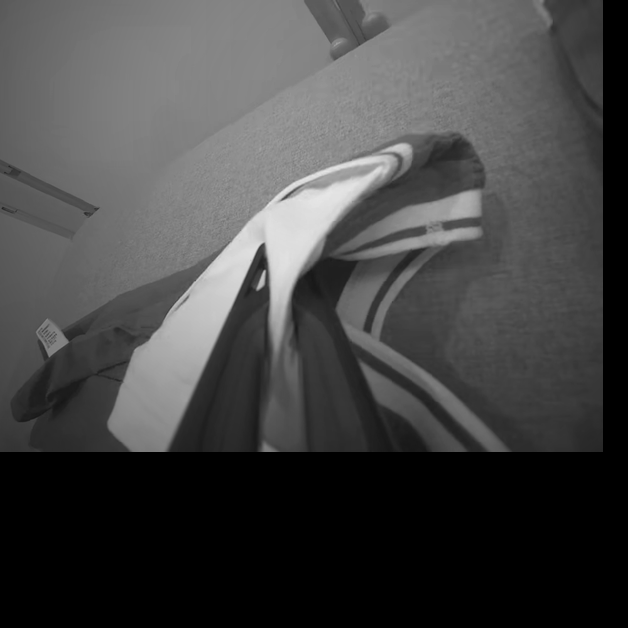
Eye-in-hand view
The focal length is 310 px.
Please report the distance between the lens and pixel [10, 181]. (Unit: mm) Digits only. 680
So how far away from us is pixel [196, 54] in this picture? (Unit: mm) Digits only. 534
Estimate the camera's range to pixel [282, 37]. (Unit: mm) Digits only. 520
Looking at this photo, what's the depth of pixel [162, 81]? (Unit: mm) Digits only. 565
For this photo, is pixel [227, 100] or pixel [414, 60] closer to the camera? pixel [414, 60]
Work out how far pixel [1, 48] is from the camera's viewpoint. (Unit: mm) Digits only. 459
